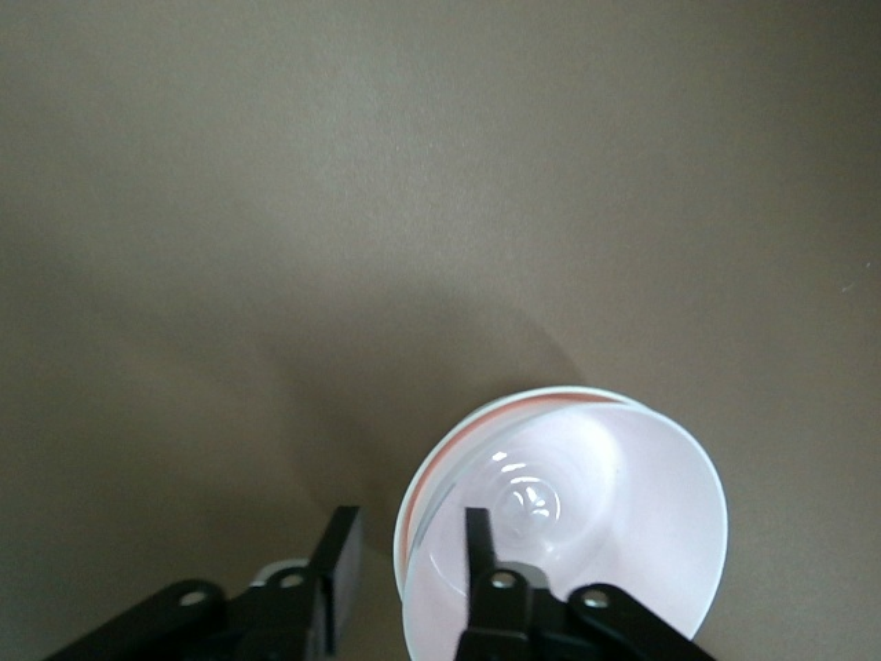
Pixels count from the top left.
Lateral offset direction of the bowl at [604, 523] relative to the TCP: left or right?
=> right
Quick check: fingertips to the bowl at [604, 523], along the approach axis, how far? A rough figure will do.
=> 6 centimeters
